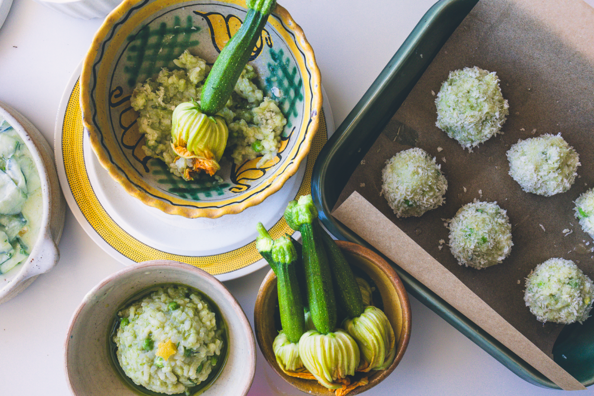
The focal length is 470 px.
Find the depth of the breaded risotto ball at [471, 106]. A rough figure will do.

18 inches

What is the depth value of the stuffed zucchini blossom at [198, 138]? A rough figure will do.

15 inches

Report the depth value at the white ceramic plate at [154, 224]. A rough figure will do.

17 inches

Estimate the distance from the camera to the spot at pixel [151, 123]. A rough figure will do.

16 inches

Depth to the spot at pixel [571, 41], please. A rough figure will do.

18 inches

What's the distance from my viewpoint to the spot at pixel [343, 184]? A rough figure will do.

19 inches

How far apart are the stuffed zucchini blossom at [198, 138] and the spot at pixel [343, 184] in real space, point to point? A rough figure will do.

6 inches

